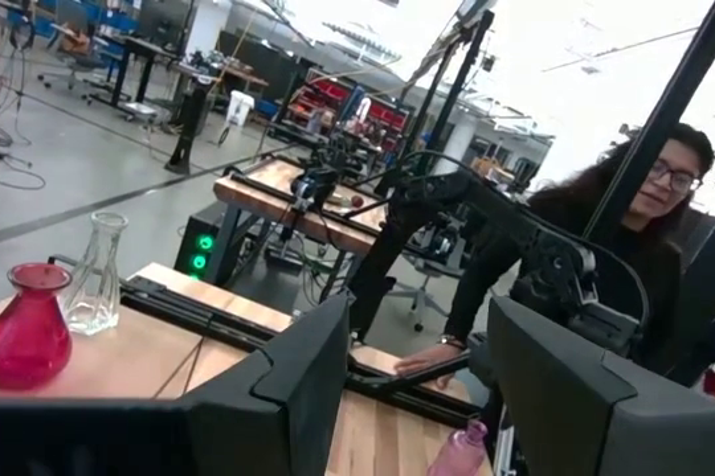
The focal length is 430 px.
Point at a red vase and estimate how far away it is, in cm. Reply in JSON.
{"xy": [21, 349], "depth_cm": 35.9}
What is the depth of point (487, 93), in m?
4.74
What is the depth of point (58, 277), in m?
0.37
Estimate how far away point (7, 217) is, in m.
2.35
